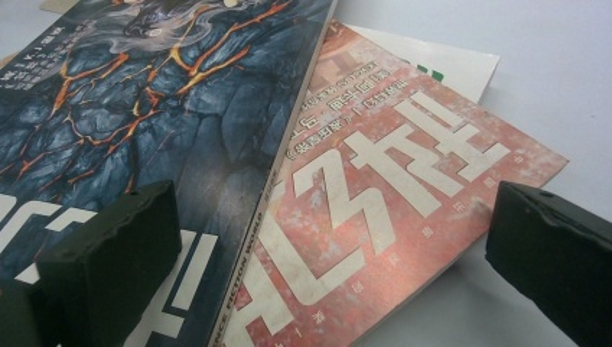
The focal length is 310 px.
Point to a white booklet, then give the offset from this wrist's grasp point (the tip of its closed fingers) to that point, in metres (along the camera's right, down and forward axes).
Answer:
(446,65), offset (0.055, -0.055, 0.028)

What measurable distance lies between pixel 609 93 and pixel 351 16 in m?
0.140

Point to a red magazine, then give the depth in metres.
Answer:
(390, 180), 0.105 metres

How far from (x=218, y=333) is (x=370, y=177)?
66 millimetres

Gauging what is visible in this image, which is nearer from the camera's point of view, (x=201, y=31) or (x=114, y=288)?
(x=114, y=288)

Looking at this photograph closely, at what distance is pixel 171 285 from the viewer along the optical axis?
0.294 feet

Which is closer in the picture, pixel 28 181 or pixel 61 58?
pixel 28 181

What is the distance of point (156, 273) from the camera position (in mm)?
74

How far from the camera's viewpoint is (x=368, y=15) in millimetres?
202

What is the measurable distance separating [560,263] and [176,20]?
198 millimetres

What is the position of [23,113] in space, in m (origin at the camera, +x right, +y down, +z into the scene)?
(-0.137, -0.029, 0.152)

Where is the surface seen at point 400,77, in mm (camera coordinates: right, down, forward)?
(40, -40, 131)

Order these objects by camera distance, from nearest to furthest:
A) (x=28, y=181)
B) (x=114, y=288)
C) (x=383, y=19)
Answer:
(x=114, y=288)
(x=28, y=181)
(x=383, y=19)

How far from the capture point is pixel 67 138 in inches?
5.31

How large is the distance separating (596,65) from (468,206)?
0.383ft

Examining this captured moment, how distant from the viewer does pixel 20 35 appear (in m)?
0.282

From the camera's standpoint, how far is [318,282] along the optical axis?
91mm

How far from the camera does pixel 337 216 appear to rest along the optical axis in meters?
0.101

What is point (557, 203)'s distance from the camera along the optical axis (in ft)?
0.224
